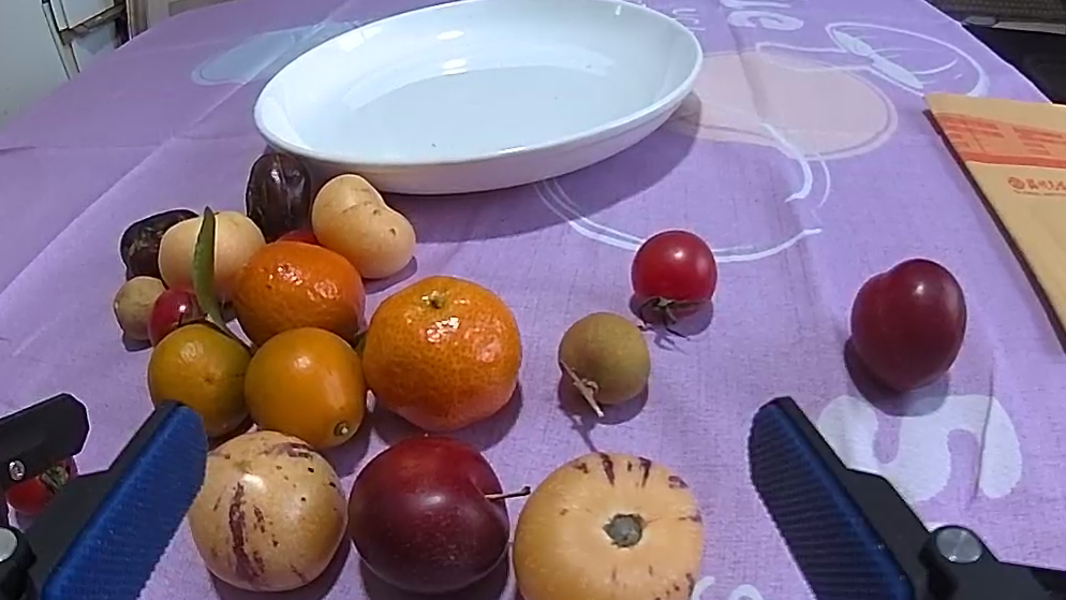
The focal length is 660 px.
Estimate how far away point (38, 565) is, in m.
0.061
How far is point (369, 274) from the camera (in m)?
0.254
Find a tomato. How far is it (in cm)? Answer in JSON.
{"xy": [674, 266], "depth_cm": 21.5}
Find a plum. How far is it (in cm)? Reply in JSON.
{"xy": [909, 324], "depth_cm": 16.5}
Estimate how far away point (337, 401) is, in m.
0.183
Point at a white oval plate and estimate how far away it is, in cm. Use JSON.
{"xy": [656, 115], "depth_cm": 28.9}
